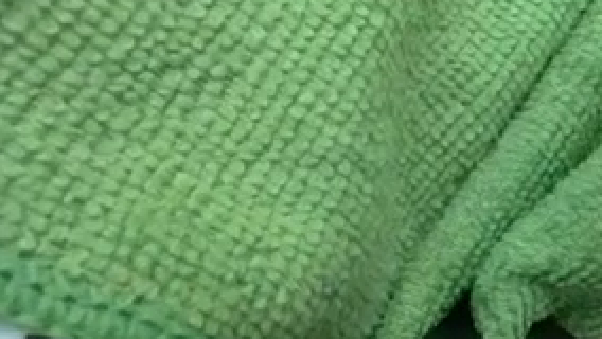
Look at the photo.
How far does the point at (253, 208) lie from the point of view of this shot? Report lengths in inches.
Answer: 3.6
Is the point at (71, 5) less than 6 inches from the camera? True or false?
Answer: true
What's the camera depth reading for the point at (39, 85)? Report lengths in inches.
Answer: 3.3
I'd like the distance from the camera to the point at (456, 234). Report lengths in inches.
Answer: 4.1
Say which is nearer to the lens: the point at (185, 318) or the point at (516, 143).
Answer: point at (185, 318)
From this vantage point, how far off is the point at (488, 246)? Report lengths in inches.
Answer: 4.0
